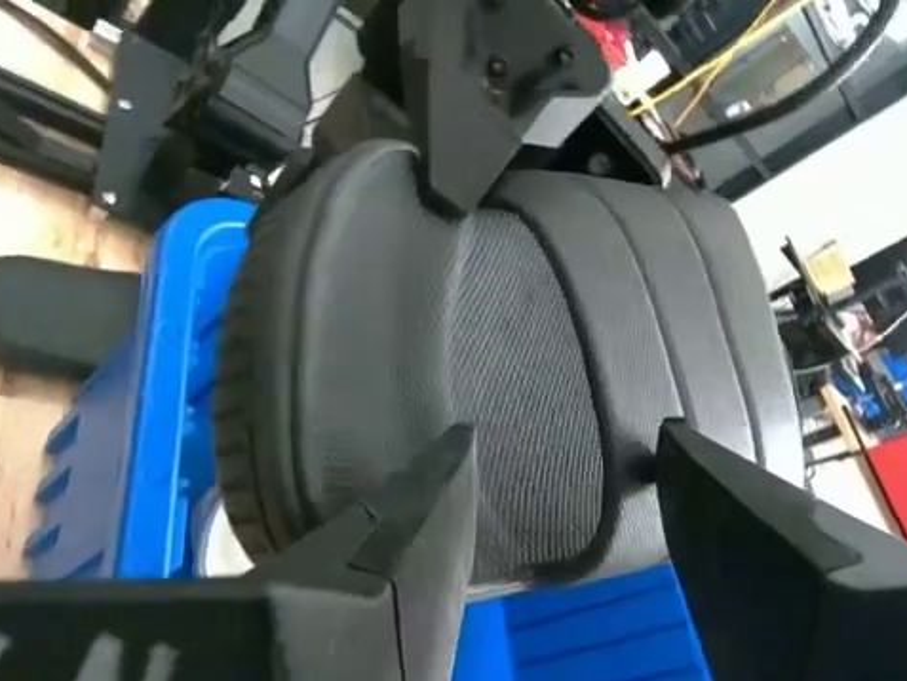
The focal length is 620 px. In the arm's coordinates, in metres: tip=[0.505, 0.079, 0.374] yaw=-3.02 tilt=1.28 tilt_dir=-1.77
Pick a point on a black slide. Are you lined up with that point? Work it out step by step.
Black slide: at (44, 312)
Where the gripper would land, going straight down: (505, 484)
Offset right in the image ~ -0.089 m
Offset up in the image ~ 0.221 m
Image right, in the arm's axes = (cos(yaw), sin(yaw)) = (cos(-3.02), sin(-3.02)) = (-0.993, -0.121)
Image up, in the arm's axes = (-sin(yaw), cos(yaw)) = (0.121, -0.993)
Move = offset right * image right + offset up * image up = -0.089 * (-0.993, -0.121) + 0.221 * (0.121, -0.993) = (0.115, -0.209) m
Target = tip + move = (0.505, 0.079) + (0.115, -0.209) = (0.620, -0.130) m
Length of the move = sqrt(0.115**2 + (-0.209)**2) = 0.239 m
Lined up (within 0.02 m)? 0.239 >= 0.02, so no
